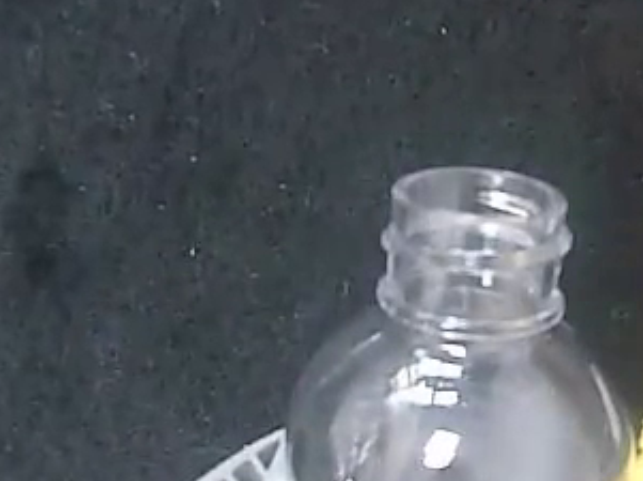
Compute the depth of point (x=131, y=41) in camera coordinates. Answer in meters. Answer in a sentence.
Point (x=131, y=41) is at a depth of 0.165 m.
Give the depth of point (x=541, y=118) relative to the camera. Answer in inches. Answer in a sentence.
Point (x=541, y=118) is at a depth of 6.2 in.
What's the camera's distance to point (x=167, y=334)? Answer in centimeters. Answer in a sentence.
Measured from the camera, point (x=167, y=334) is 16.8 cm away.
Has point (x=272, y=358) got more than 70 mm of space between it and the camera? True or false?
true
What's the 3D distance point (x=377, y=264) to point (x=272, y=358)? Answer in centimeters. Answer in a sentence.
Going straight from point (x=377, y=264) to point (x=272, y=358) covers 2.4 cm.
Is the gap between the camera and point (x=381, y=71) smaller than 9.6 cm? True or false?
false
